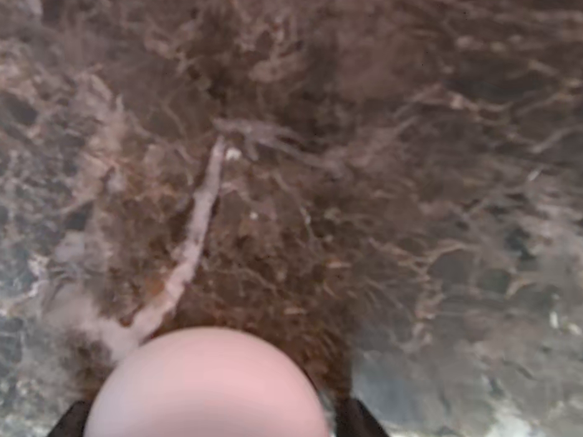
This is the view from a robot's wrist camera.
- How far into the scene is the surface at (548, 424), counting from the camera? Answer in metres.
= 0.115
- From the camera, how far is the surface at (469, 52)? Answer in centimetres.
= 8.2
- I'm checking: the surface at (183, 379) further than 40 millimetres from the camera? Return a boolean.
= True
